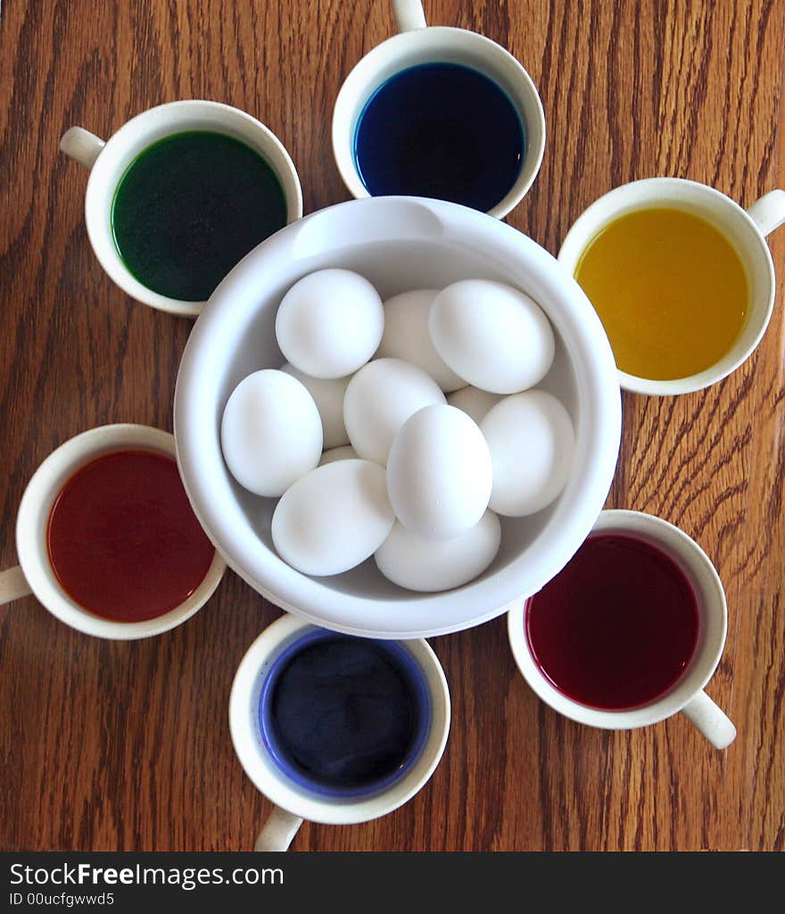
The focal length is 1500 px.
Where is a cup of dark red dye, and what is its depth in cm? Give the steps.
Location: (627, 630)
Opposite edges: (623, 728), (632, 511)
Span in the image = sqrt((632 - 623)^2 + (728 - 511)^2) = 217 px
Actual span ≈ 10.2 cm
Depth = focal length * actual span / span in the image = 1500 * 10.2 / 217 = 70.5 cm
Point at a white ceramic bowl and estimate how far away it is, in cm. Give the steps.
Location: (394, 270)
Opposite edges: (332, 207), (463, 628)
Span in the image = sqrt((463 - 332)^2 + (628 - 207)^2) = 441 px
Actual span ≈ 17.6 cm
Depth = focal length * actual span / span in the image = 1500 * 17.6 / 441 = 59.9 cm
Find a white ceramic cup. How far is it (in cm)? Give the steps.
Location: (139, 141)
Opposite edges: (86, 220), (263, 124)
Span in the image = sqrt((263 - 86)^2 + (220 - 124)^2) = 201 px
Actual span ≈ 9.1 cm
Depth = focal length * actual span / span in the image = 1500 * 9.1 / 201 = 67.9 cm
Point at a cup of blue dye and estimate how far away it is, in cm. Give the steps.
Location: (335, 725)
Opposite edges: (238, 754), (447, 690)
Span in the image = sqrt((447 - 238)^2 + (754 - 690)^2) = 219 px
Actual span ≈ 10.2 cm
Depth = focal length * actual span / span in the image = 1500 * 10.2 / 219 = 69.9 cm
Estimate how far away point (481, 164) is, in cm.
70.1
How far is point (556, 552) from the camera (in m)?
0.588
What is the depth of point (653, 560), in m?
0.701
